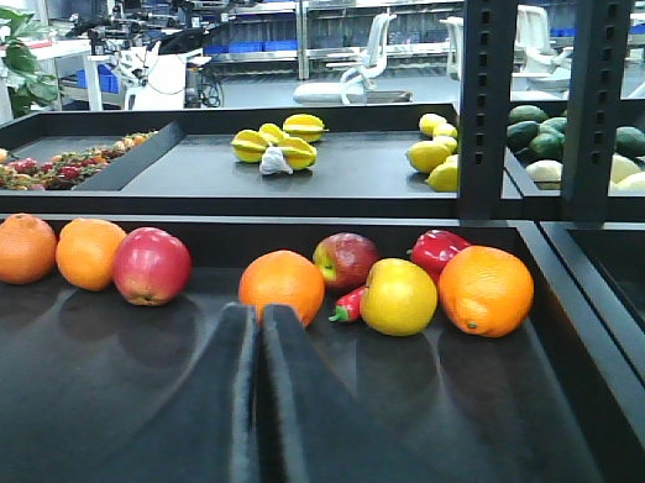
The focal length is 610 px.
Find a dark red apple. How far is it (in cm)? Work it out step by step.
Position in the image: (151, 260)
Opposite edges: (151, 227), (151, 304)
Span in pixels = 304 - 227 = 77 px
Actual span ≈ 9.3 cm
Depth = focal length * actual span / span in pixels = 610 * 9.3 / 77 = 73.7 cm
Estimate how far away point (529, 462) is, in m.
0.48
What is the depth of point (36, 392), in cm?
60.4
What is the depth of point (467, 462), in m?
0.48
